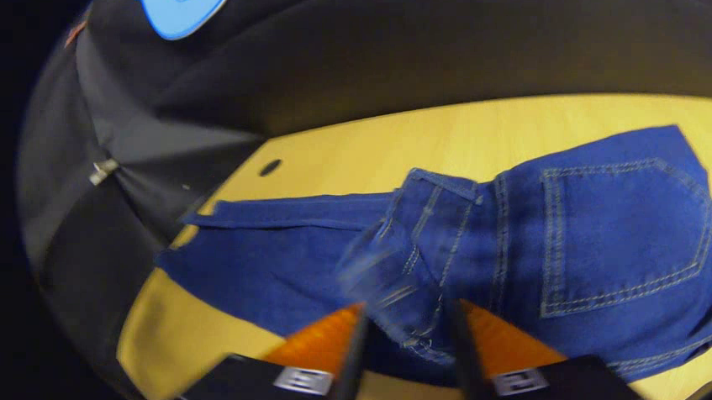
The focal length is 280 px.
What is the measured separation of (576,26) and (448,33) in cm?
17.6

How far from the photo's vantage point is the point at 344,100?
0.425 metres

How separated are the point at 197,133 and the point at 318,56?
37.3cm

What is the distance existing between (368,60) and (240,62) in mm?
237

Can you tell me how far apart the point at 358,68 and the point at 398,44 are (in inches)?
2.99

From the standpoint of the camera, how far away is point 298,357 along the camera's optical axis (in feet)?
0.267

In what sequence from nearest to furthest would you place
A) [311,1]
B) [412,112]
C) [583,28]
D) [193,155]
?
[583,28] → [311,1] → [412,112] → [193,155]

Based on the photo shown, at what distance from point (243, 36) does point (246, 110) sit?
0.181m

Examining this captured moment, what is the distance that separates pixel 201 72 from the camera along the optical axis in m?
0.415

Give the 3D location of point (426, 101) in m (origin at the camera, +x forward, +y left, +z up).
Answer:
(0.383, -0.106, 0.176)

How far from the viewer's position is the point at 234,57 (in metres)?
0.380

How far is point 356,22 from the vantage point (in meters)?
0.287

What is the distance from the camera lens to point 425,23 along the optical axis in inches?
10.34

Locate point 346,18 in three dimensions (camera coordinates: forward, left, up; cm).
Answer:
(28.4, 2.6, 27.4)

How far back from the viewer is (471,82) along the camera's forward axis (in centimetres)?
32.5

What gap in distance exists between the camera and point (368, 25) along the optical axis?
28.8cm

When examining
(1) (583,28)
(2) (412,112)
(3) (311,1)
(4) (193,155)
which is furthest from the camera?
(4) (193,155)

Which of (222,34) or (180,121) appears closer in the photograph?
(222,34)

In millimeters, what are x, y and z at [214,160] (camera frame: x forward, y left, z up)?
(613, 365, 109)

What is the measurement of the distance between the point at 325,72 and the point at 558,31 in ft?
1.137

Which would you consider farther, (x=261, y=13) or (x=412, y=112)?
(x=412, y=112)

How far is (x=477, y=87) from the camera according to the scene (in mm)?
330

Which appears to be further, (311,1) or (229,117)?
(229,117)
